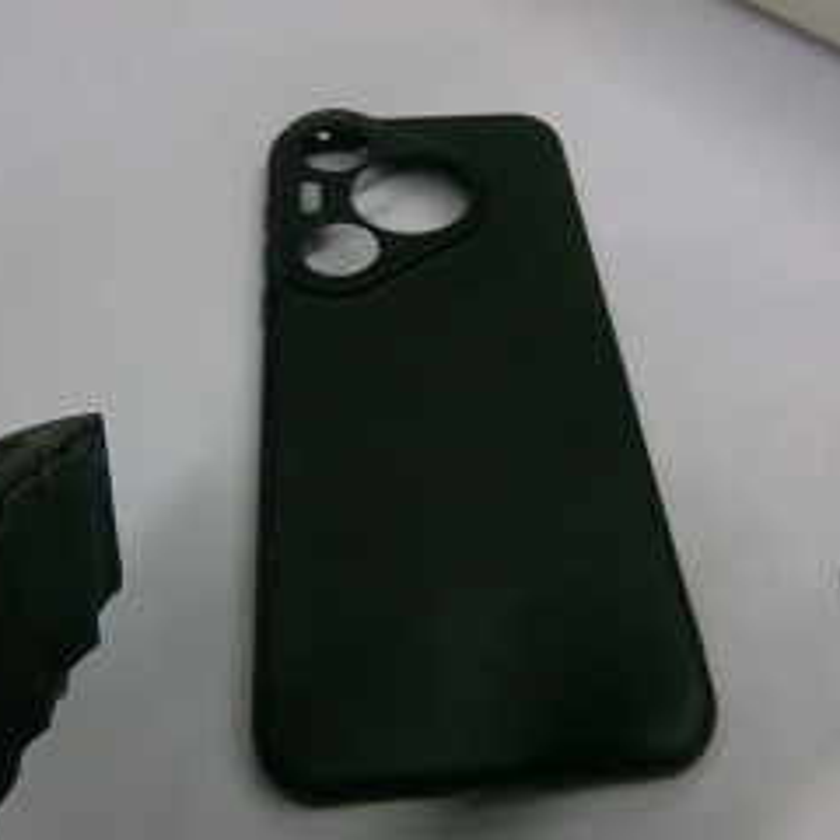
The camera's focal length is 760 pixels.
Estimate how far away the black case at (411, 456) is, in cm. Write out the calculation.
Actual size ≈ 7.6 cm
Edges: (260, 456), (649, 456)
Apparent size = 649 − 260 = 389 px
Distance = focal length × actual size ÷ apparent size = 760 × 7.6 ÷ 389 = 14.8 cm
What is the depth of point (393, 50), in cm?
23.4
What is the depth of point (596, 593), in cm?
13.4
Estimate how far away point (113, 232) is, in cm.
19.2
